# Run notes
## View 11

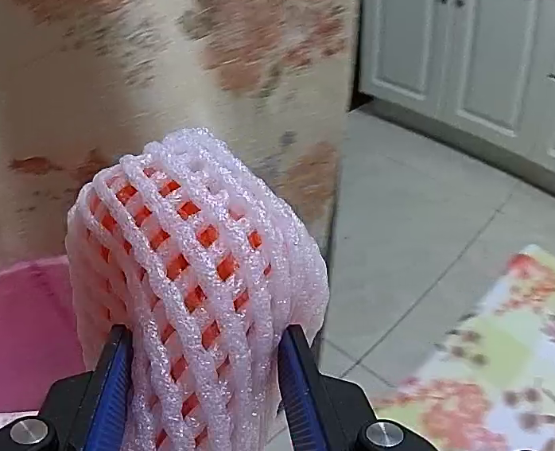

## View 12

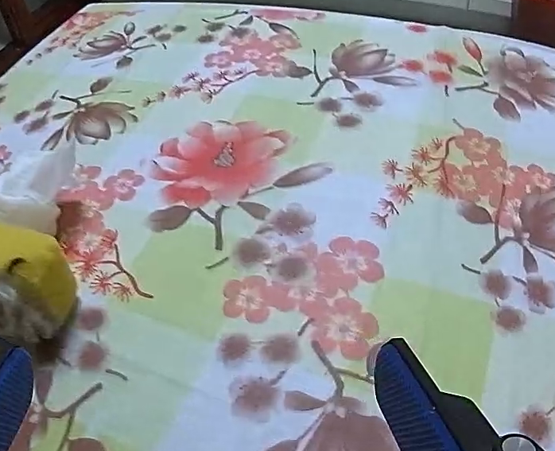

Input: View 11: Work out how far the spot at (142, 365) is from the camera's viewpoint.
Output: ~11 centimeters
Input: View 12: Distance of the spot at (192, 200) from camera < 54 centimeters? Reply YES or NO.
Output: YES
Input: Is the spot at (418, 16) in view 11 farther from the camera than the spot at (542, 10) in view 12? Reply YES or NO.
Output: YES
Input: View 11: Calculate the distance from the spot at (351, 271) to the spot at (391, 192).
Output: ~41 centimeters
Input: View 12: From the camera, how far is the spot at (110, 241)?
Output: ~25 centimeters
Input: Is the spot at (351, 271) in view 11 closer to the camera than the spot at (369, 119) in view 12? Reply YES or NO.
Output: NO
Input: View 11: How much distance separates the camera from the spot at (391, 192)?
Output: ~161 centimeters
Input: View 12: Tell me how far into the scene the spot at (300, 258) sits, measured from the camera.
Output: ~23 centimeters
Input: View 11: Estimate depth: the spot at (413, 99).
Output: ~184 centimeters
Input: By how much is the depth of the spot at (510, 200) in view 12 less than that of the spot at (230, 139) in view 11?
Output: 22 centimeters
